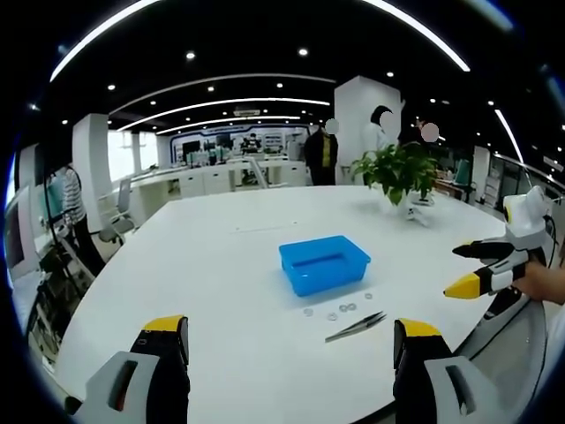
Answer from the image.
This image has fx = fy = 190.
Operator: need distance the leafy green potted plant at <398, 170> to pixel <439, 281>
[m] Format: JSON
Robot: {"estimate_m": 0.429}
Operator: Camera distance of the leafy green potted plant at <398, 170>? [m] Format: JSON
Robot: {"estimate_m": 0.592}
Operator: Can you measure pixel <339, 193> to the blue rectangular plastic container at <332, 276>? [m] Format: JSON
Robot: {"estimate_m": 0.806}
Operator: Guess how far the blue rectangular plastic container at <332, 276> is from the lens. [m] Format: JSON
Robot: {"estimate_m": 0.343}
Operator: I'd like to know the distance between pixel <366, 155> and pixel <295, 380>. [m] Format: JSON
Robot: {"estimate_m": 0.875}
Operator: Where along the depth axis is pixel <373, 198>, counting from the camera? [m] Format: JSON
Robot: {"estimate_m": 0.988}
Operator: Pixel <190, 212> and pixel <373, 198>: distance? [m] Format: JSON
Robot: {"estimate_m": 0.978}
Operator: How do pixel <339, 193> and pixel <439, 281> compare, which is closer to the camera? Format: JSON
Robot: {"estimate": "pixel <439, 281>"}
